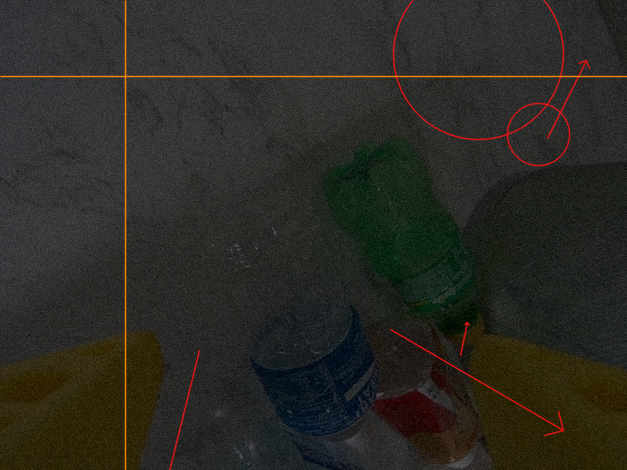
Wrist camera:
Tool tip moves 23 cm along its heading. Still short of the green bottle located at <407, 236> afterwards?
No.
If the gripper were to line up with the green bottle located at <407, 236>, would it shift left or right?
Right.
